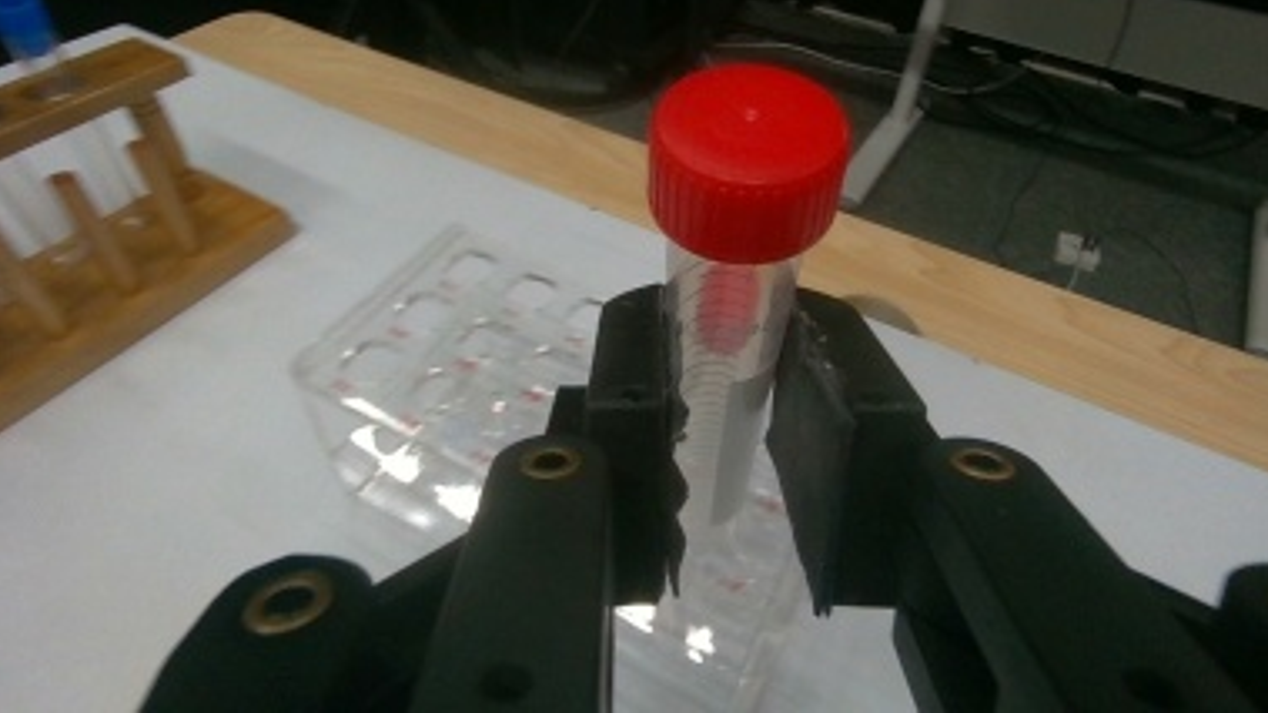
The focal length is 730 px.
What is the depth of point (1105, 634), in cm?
4.9
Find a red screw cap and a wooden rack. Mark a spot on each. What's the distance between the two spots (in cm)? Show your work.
Red screw cap: at (747, 138), depth ≈ 6.1 cm
Wooden rack: at (78, 299), depth ≈ 30.2 cm
Offset in the image plane ≈ 24.8 cm
Depth offset = 30.2 − 6.1 = 24.1 cm
Total distance = √(offset in the image plane² + depth offset²) = √(24.8² + 24.1²) = 34.6 cm
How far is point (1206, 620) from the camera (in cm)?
6.0
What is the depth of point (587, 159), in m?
0.46
